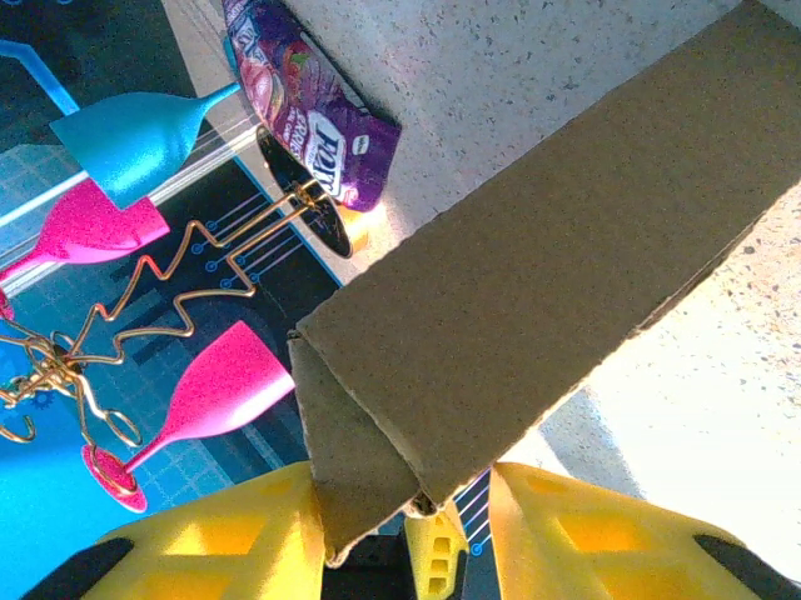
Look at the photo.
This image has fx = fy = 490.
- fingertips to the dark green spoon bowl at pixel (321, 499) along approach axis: dark green spoon bowl not visible
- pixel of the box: (563, 276)
